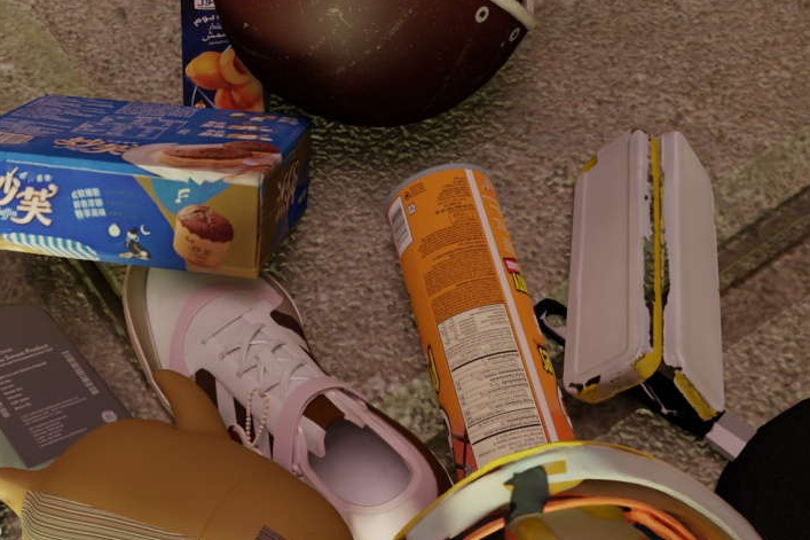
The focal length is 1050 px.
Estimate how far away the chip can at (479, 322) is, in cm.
66.2
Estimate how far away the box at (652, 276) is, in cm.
66.6
